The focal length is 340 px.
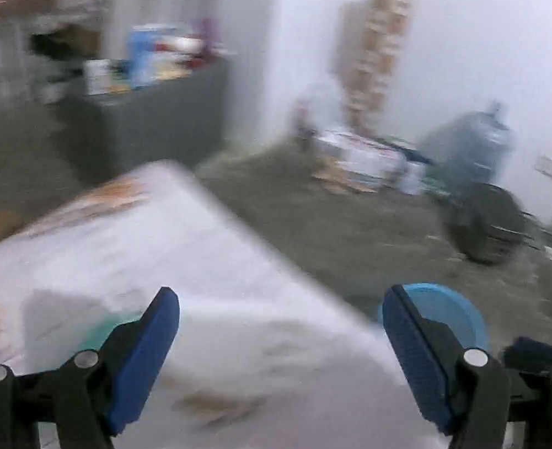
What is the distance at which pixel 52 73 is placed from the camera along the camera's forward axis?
1626 mm

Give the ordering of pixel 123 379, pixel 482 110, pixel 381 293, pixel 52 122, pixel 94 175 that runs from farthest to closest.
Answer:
pixel 52 122 → pixel 482 110 → pixel 94 175 → pixel 381 293 → pixel 123 379

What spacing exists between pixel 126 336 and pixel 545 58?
1625 millimetres

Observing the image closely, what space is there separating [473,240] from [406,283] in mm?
325

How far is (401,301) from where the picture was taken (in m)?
0.099

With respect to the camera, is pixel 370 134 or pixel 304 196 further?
pixel 370 134

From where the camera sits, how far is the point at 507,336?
863 millimetres

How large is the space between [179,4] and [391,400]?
1468 mm

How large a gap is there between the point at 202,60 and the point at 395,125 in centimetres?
100.1

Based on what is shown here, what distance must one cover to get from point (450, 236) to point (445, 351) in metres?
1.278

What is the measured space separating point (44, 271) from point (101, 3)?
1.225 metres

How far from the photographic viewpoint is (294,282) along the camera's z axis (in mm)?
368

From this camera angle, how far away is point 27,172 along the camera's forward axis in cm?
120.9

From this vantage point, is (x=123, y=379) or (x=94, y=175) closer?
(x=123, y=379)

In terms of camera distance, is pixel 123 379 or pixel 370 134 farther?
pixel 370 134

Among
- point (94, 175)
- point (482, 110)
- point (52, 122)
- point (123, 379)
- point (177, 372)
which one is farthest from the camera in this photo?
point (52, 122)

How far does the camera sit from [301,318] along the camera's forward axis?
33.3 cm

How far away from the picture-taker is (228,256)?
0.382 metres

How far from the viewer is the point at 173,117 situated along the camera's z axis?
3.466ft

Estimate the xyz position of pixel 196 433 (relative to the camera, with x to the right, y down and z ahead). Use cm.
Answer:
(-6.5, 17.1, 23.4)

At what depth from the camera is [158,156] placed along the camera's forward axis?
1087 millimetres

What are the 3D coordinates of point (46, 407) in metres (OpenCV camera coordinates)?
(-0.055, 0.044, 0.058)

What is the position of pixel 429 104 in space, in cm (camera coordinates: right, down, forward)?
(72.6, -56.0, 141.5)
